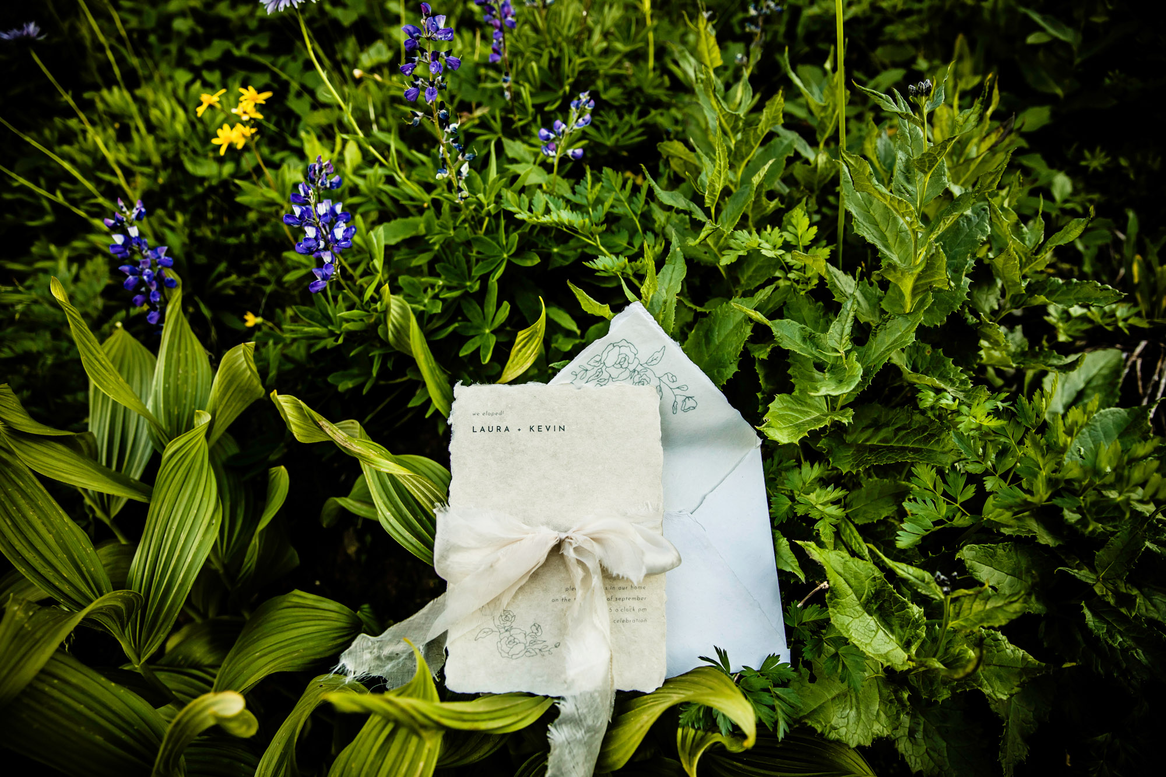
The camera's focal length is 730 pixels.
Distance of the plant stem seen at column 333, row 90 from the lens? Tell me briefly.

Around 521 millimetres.

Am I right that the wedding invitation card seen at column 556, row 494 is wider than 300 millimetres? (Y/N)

N

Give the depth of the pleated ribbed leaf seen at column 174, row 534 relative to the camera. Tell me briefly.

Looks like 438 millimetres.

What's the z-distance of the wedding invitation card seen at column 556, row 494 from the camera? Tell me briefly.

Looks like 411 millimetres.

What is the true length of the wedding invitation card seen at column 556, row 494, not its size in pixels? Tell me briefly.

Approximately 174 millimetres.

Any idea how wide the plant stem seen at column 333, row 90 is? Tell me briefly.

Somewhere near 3 millimetres.

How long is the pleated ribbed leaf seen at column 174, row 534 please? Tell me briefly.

About 152 millimetres, I think.

